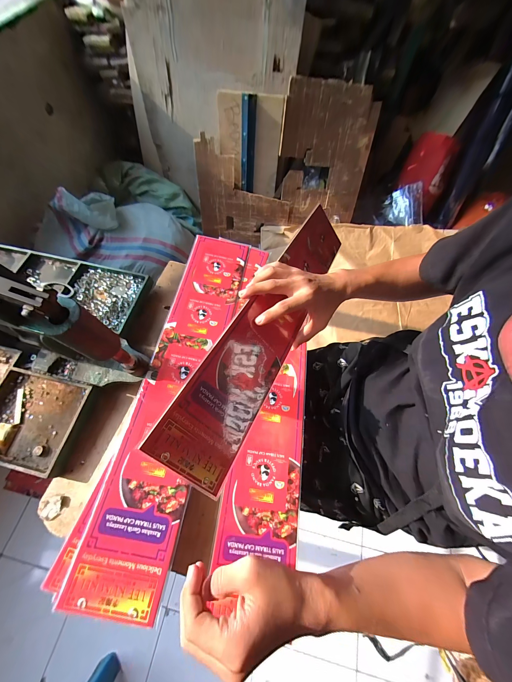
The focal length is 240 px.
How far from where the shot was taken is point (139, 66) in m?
1.033

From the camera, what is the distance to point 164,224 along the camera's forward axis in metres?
1.168

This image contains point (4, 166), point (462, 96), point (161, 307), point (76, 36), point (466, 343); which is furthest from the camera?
point (462, 96)

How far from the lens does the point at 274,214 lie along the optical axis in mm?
1336

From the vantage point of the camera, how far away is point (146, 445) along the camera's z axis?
0.760 ft

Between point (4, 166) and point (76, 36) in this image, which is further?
point (76, 36)

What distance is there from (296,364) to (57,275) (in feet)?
1.682

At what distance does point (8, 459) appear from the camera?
34.8cm

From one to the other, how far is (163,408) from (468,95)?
6.519 ft

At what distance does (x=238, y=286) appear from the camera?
0.464m

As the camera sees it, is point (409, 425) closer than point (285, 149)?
Yes

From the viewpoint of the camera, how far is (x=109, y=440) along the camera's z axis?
0.374 meters

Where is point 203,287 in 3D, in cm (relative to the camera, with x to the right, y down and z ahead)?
(-10.1, -10.3, 45.7)

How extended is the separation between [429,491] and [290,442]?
210 mm

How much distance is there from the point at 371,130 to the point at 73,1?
1.404 metres

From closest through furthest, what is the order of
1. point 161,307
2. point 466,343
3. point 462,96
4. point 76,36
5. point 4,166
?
point 466,343, point 161,307, point 4,166, point 76,36, point 462,96

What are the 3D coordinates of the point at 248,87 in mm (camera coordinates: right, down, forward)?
(-31, -1067, 1004)

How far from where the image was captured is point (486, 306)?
0.828ft

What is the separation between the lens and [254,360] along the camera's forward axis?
1.103ft

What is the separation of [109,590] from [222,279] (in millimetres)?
459

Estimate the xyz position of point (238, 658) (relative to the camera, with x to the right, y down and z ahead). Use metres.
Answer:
(-0.014, 0.255, 0.191)

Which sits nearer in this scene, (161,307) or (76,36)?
(161,307)

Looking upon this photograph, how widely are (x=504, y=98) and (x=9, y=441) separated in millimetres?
2436
